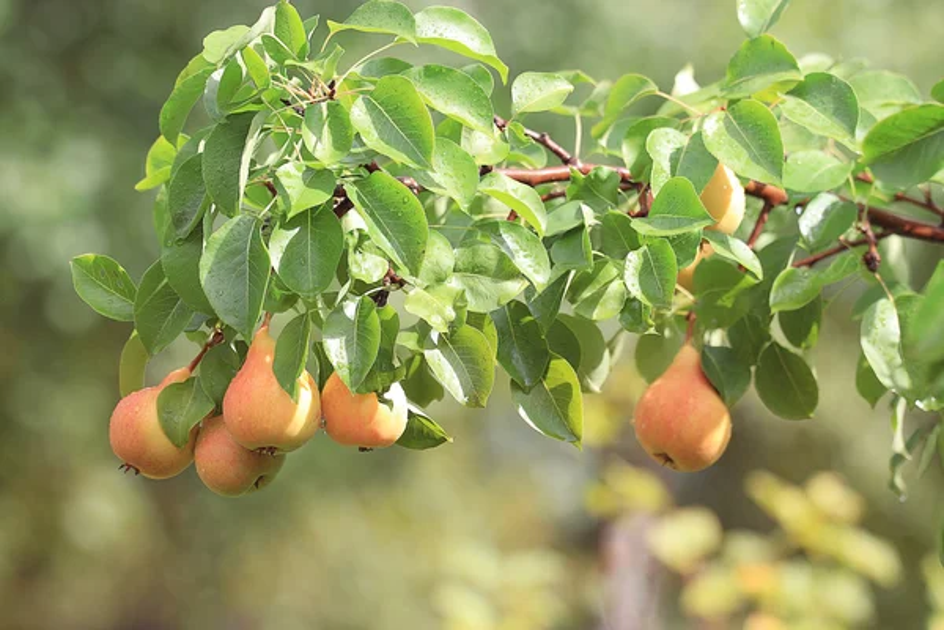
Query: How far is the pear cluster at <250, 426> from where the picture was taken (millimeters)?
Result: 1155
Query: Let me know whether the ripe pear at <269, 403> is farther from the camera than 600 mm. Answer yes or no.
Result: yes
Query: which one closer to camera, the spot at pixel <430, 257> or the twig at <837, 249>?
Result: spot at pixel <430, 257>
Query: How far off is the green leaf at <236, 273> from whoever took this picture (millimeters)?
Result: 1096
Query: Tell me how far it is between the twig at <837, 249> and the green leaf at <236, 273>. In millimeters, please.
Result: 499
